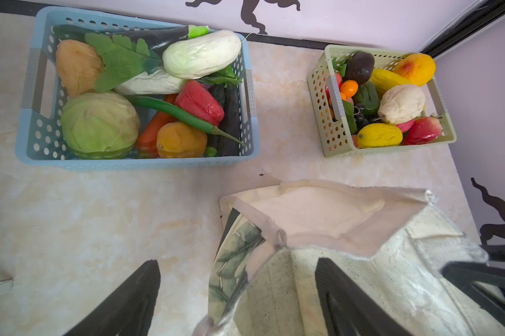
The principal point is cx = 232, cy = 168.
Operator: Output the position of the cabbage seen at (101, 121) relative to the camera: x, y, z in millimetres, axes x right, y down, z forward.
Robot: -169, -48, 237
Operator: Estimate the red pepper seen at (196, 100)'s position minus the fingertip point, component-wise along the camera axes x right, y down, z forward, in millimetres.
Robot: -60, -139, 195
